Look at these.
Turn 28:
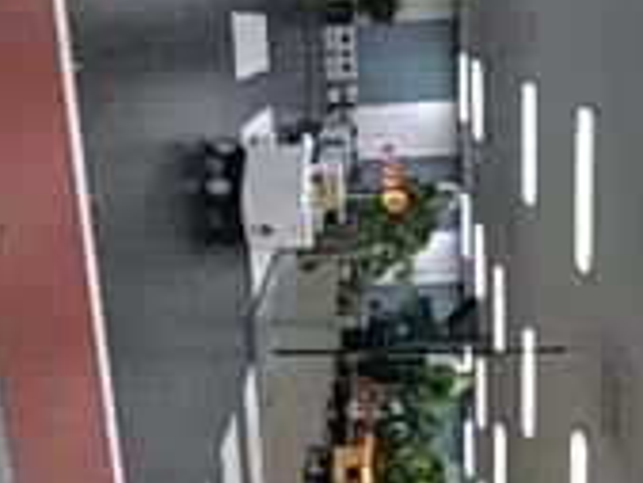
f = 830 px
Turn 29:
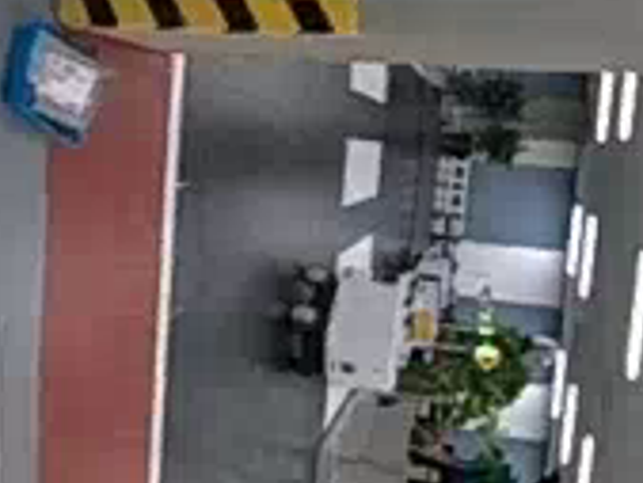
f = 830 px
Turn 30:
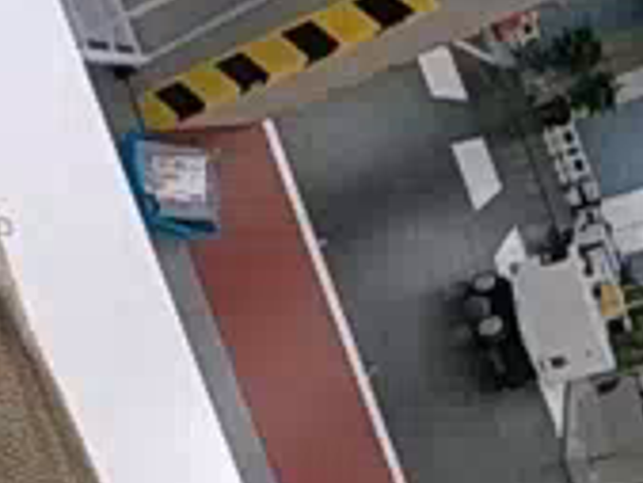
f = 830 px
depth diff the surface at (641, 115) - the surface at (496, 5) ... 11.59 m.
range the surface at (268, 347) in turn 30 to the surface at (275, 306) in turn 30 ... 0.19 m.
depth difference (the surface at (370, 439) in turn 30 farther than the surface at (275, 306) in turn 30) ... 0.38 m.
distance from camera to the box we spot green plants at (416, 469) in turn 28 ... 10.91 m.
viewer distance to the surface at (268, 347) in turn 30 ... 2.39 m.
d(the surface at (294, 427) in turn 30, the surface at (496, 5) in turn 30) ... 1.30 m.
